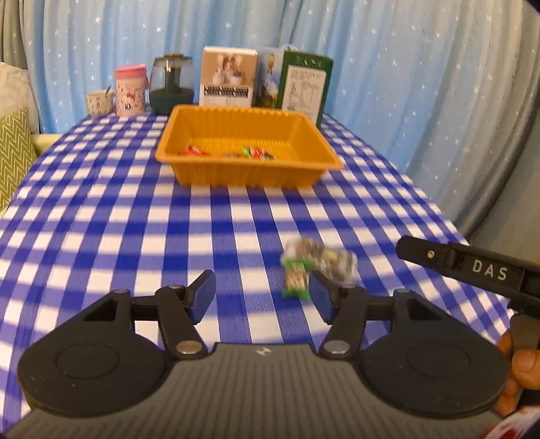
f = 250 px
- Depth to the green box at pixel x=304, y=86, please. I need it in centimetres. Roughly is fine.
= 51
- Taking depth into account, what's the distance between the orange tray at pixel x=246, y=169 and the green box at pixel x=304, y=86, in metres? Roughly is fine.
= 0.30
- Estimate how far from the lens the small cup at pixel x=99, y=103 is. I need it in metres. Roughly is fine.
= 0.54
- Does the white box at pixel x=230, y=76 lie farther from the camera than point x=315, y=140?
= yes
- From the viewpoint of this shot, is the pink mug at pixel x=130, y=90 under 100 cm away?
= yes
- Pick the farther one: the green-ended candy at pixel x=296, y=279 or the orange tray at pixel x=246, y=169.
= orange tray
